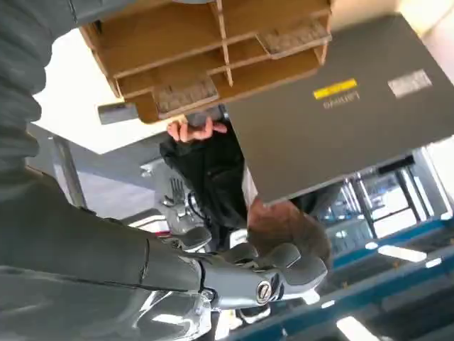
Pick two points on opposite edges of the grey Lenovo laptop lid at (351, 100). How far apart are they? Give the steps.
True size: about 35.0 cm
Endpoints: (240, 144), (439, 66)
Size in pixels = sqrt((439 - 240)^2 + (144 - 66)^2) = 214 px
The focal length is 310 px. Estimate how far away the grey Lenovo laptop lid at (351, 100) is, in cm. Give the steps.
Depth = focal length * true size / size in pixels = 310 * 35.0 / 214 = 50.7 cm
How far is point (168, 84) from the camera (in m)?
0.275
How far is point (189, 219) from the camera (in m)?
2.226
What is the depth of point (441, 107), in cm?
47.3
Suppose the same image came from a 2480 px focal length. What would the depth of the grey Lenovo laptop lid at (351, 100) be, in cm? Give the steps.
Depth = focal length * true size / size in pixels = 2480 * 35.0 / 214 = 405.6 cm
